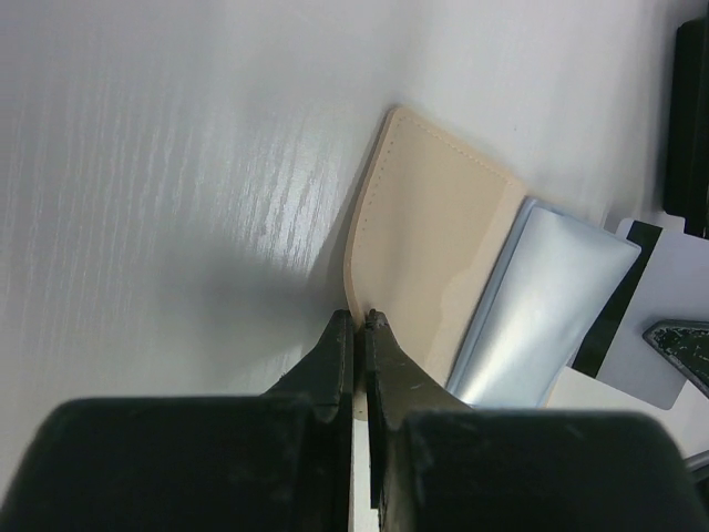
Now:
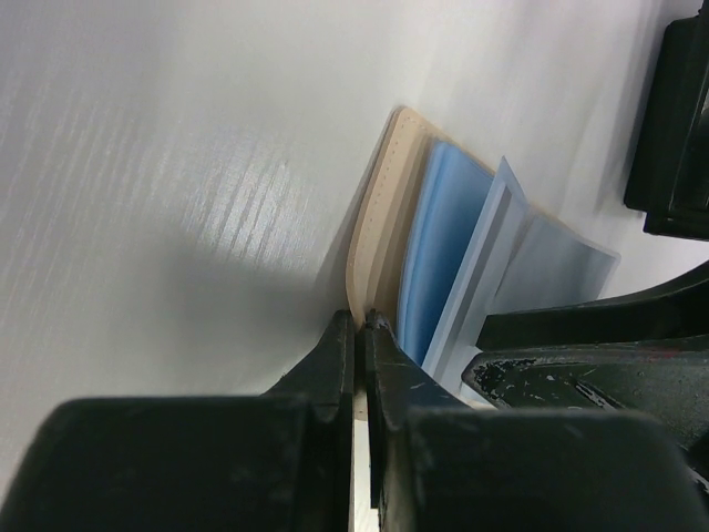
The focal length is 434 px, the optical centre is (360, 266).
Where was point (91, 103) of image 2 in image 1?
[76, 231]
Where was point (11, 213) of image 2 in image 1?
[30, 334]
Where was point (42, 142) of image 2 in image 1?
[42, 273]
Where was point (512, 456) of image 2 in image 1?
on the gripper
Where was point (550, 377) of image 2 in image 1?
moved
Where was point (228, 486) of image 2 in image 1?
on the gripper
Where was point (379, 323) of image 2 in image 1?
on the gripper
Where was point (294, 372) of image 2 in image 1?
on the gripper
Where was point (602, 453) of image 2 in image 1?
on the gripper
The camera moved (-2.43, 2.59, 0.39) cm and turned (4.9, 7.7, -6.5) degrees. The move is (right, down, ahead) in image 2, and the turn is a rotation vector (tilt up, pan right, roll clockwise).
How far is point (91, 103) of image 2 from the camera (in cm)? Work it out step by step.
Same point in image 1: (76, 231)
Lens distortion: small
With the camera's turn undone = (76, 231) rotated by (-4.9, -7.7, 6.5) degrees = (-9, 228)
Shift in y = 228 − 103 = 125 px
Pixels from centre = 228 − 266 = -38 px
Depth = (focal length × move down − pixels from centre × move ahead) / shift = (434 × 2.59 − (-38) × 0.39) / 125 = (1124.06 − (-14.82)) / 125 = 1138.88 / 125 = 9.1 cm
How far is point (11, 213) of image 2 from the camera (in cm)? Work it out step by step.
Same point in image 1: (30, 334)
Lens distortion: small
With the camera's turn undone = (30, 334) rotated by (-4.9, -7.7, 6.5) degrees = (-88, 337)
Shift in y = 337 − 213 = 124 px
Pixels from centre = 337 − 266 = 71 px
Depth = (focal length × move down − pixels from centre × move ahead) / shift = (434 × 2.59 − 71 × 0.39) / 124 = (1124.06 − 27.69) / 124 = 1096.37 / 124 = 8.8 cm
